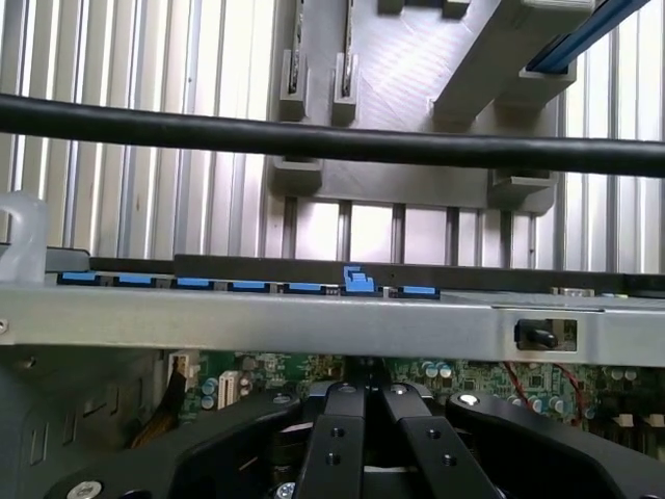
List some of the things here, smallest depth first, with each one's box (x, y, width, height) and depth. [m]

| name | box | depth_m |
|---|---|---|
| blue plastic clip | [61, 272, 36, 10] | 0.141 |
| blue plastic clip | [118, 274, 34, 11] | 0.144 |
| blue plastic clip | [288, 283, 34, 9] | 0.144 |
| blue plastic clip | [177, 278, 33, 10] | 0.145 |
| blue plastic clip | [232, 281, 34, 9] | 0.146 |
| white plastic part | [0, 191, 48, 93] | 0.149 |
| blue plastic clip | [344, 266, 31, 27] | 0.156 |
| white plastic part | [167, 349, 34, 42] | 0.250 |
| white plastic part | [613, 414, 22, 13] | 0.257 |
| white plastic part | [217, 371, 24, 38] | 0.260 |
| green circuit board | [181, 351, 484, 78] | 0.274 |
| white plastic part | [495, 61, 82, 48] | 0.276 |
| white plastic part | [278, 50, 31, 72] | 0.278 |
| white plastic part | [331, 53, 29, 73] | 0.278 |

